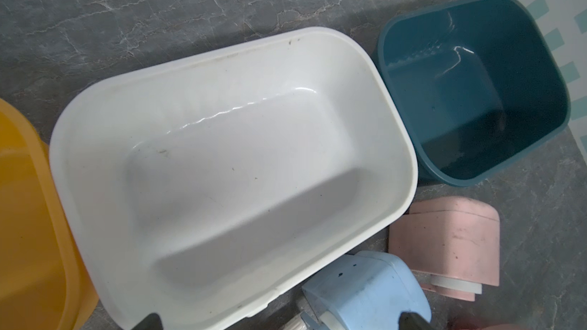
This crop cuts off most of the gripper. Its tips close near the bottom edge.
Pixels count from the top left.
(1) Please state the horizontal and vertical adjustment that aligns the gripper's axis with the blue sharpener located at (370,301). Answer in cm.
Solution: right 6.1 centimeters; down 4.3 centimeters
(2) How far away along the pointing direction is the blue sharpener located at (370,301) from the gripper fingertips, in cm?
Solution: roughly 4.8 centimeters
